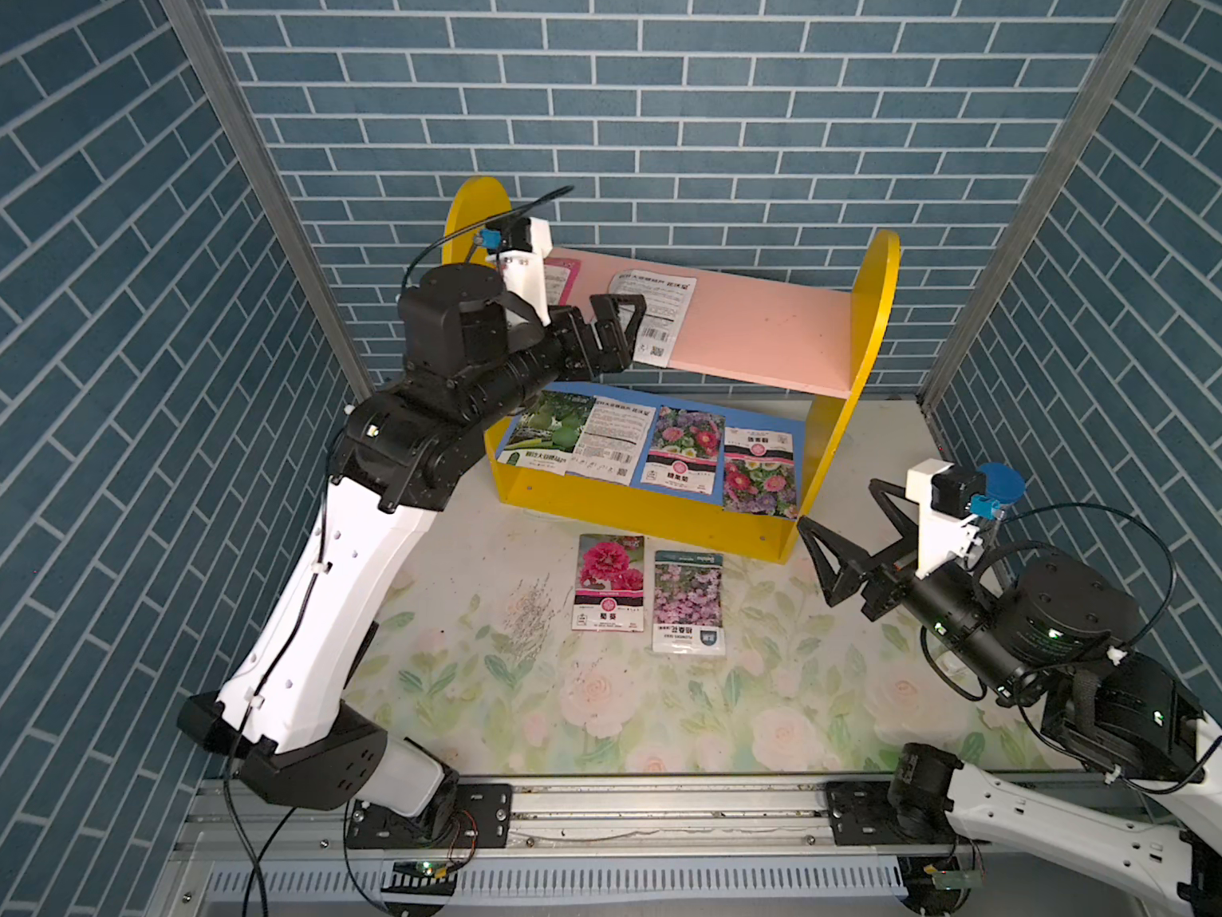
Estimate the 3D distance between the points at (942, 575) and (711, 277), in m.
0.51
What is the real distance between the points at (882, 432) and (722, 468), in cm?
45.4
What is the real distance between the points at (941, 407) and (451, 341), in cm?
116.3
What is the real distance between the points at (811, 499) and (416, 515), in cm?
59.6
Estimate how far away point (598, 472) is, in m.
0.93
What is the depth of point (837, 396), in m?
0.69
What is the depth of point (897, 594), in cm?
49.8
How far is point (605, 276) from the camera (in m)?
0.82
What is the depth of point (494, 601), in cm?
94.2
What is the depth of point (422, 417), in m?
0.41
